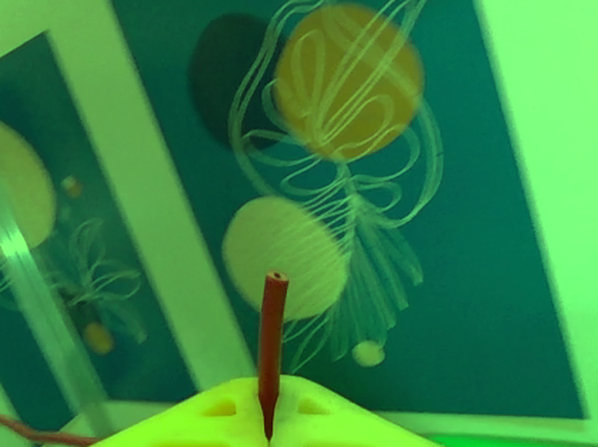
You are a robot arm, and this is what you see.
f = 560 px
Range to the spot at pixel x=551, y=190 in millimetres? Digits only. 536
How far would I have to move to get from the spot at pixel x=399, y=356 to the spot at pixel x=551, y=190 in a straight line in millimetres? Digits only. 271
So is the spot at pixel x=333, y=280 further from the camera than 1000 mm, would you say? No.
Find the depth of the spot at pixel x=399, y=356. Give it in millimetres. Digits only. 688
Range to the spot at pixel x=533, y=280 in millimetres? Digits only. 578
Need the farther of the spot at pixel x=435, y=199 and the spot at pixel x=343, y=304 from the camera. spot at pixel x=343, y=304
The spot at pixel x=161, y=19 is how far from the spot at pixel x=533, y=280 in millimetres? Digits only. 507
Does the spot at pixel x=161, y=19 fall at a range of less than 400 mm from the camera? No.
